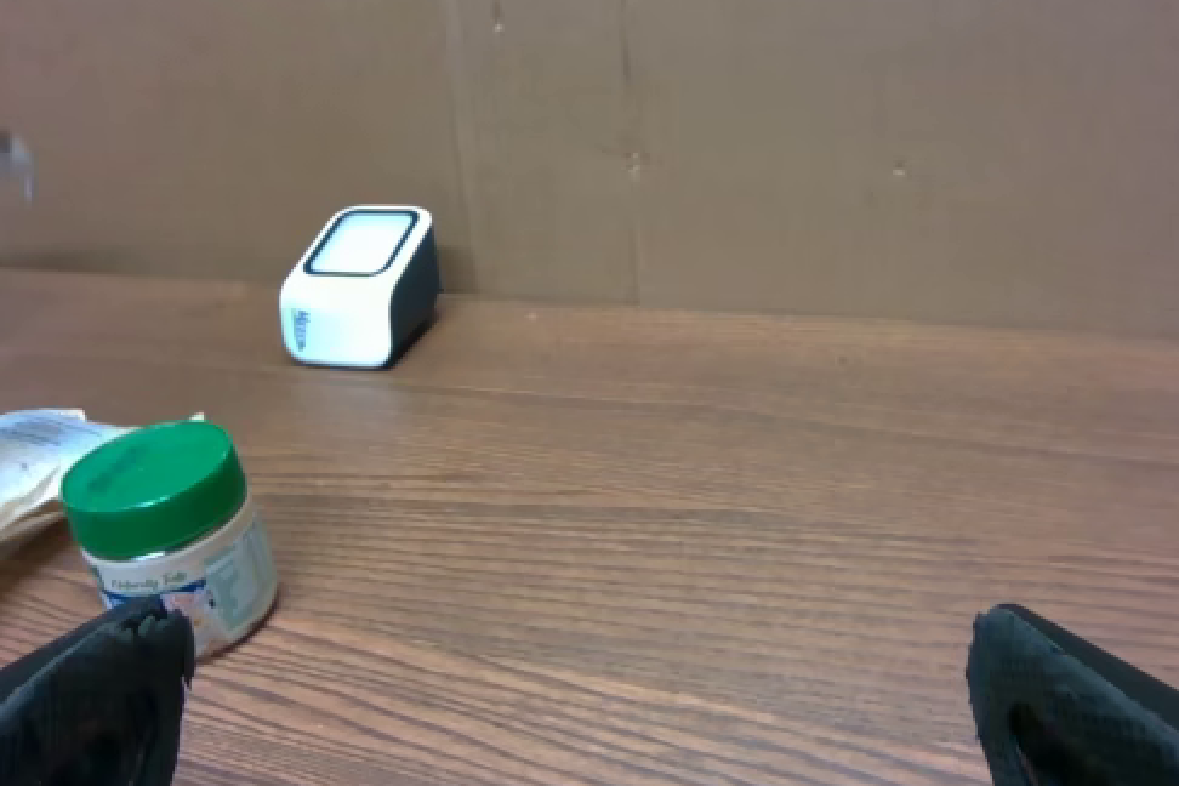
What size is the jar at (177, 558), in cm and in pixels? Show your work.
Actual size: about 10.0 cm
Opposite edges: (132, 431), (211, 651)
Apparent size = sqrt((211 - 132)^2 + (651 - 431)^2) = 234 px
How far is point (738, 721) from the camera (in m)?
0.29
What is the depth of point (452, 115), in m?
0.64
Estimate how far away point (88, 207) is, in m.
0.81
